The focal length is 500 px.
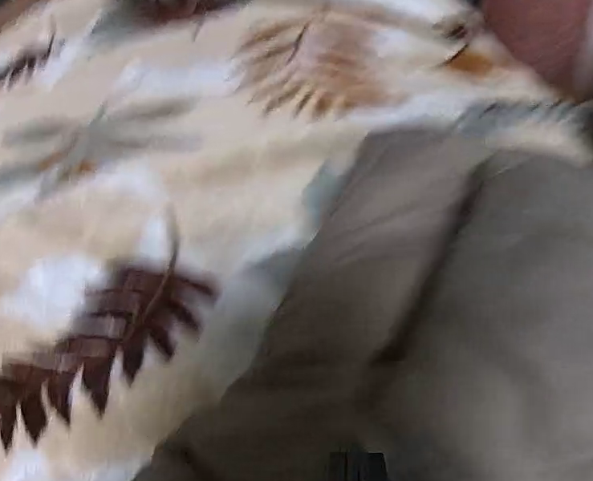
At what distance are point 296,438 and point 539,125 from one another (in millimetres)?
265

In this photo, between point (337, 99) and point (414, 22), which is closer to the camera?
point (337, 99)

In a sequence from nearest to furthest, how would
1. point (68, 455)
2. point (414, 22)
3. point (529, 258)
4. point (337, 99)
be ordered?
point (529, 258), point (68, 455), point (337, 99), point (414, 22)

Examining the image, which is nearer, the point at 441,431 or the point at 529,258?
the point at 441,431

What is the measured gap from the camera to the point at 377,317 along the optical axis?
145 mm

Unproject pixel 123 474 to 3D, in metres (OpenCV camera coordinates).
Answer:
(-0.074, 0.092, 0.177)

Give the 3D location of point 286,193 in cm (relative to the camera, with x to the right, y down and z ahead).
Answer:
(-0.6, -2.6, 26.7)

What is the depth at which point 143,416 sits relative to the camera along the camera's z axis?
0.627 feet

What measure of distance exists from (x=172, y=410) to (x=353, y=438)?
0.10 metres

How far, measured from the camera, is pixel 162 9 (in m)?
0.42

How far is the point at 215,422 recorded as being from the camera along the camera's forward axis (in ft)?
0.49

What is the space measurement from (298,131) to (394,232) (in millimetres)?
137

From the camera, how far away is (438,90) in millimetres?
333

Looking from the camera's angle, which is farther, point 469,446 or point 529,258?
point 529,258

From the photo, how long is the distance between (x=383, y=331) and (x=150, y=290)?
12.8 cm

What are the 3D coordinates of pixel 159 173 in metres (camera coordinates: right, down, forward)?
(-0.077, -0.039, 0.268)

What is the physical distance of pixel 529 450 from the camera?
92mm

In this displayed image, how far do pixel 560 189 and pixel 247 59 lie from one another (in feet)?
0.88

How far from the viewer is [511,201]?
147 mm

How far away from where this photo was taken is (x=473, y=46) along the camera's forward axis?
37.1cm

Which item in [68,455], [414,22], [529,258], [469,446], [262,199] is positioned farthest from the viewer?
[414,22]

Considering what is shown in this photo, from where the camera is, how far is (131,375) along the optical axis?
20.2 centimetres
